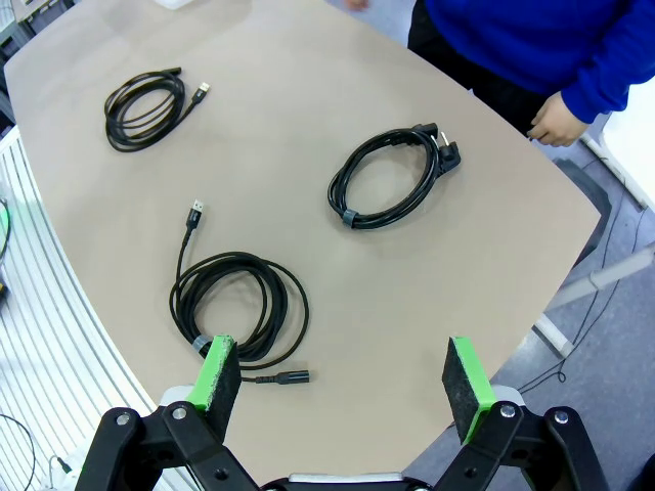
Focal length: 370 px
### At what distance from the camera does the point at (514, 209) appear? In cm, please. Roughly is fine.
Maybe 43 centimetres.

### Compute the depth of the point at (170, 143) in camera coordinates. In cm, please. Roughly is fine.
Around 48 centimetres.

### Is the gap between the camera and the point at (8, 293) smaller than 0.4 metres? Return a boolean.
false

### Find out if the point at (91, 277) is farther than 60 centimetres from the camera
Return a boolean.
false

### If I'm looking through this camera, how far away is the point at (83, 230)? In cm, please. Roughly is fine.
That's 44 centimetres.

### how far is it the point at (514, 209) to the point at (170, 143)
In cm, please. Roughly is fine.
~47 centimetres

